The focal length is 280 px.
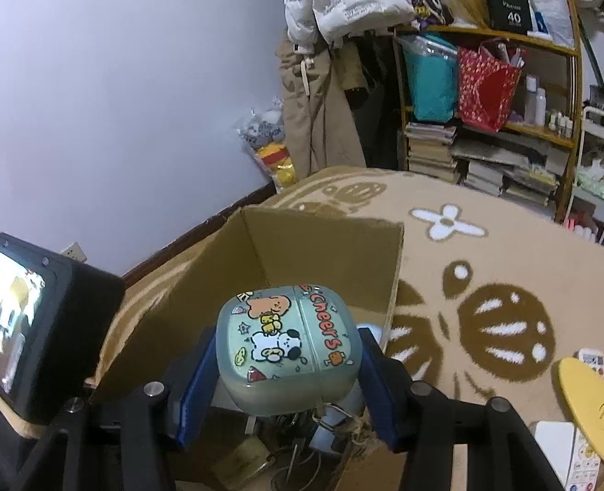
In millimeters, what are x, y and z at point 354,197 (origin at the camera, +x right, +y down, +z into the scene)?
(88, -80, 466)

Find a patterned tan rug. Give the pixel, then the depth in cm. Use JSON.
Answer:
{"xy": [495, 286], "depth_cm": 25.5}

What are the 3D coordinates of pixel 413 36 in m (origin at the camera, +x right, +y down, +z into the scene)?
(0.386, -0.705, 0.716)

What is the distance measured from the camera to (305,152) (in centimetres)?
109.8

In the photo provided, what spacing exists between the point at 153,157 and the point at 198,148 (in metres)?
0.194

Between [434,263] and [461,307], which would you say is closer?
[461,307]

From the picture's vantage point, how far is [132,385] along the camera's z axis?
0.485 ft

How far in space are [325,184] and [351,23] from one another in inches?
18.69

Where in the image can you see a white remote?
(578, 466)

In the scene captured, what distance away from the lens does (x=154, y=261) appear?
1075 millimetres

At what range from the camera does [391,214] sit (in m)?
0.394

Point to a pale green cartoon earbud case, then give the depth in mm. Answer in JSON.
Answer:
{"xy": [285, 346], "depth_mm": 96}

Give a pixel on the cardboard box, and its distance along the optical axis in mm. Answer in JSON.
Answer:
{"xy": [320, 235], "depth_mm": 233}

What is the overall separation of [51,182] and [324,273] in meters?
1.025

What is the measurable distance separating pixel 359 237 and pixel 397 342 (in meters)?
0.104

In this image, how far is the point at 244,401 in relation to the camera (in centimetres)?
9.0

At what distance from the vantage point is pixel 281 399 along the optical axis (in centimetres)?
8.9

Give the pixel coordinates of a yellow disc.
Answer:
[592,410]

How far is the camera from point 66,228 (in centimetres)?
78.1

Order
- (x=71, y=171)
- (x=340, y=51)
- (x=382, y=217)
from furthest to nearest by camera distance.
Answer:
(x=340, y=51)
(x=71, y=171)
(x=382, y=217)

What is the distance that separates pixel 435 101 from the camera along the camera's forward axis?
80.5 centimetres

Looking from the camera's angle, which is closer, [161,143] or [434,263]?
[434,263]
